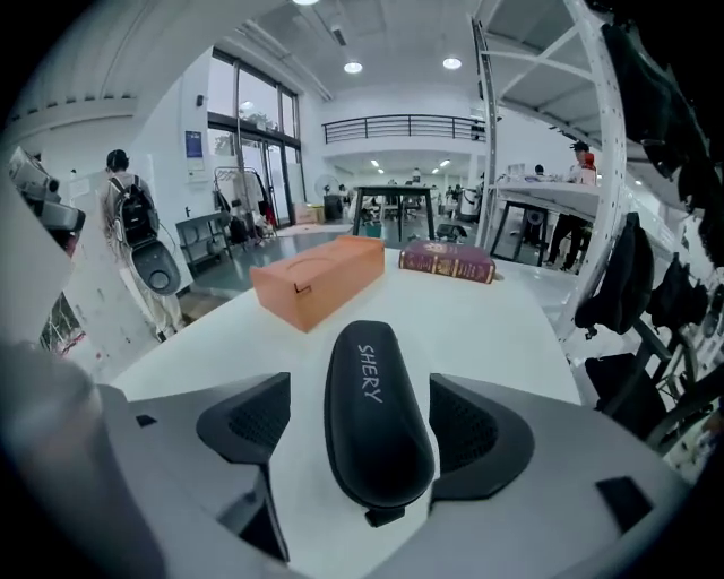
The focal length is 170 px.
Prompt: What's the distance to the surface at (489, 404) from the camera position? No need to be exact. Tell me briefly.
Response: Looks like 44 millimeters.

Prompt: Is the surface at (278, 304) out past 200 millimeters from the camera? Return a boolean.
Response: true

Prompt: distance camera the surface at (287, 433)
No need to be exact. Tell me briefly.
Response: It's about 122 millimeters away.

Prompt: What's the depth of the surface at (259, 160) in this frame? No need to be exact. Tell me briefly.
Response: Roughly 2892 millimeters from the viewpoint.

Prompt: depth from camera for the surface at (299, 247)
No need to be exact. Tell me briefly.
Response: That's 2516 millimeters.

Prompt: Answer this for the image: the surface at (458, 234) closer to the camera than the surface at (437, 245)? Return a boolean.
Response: false

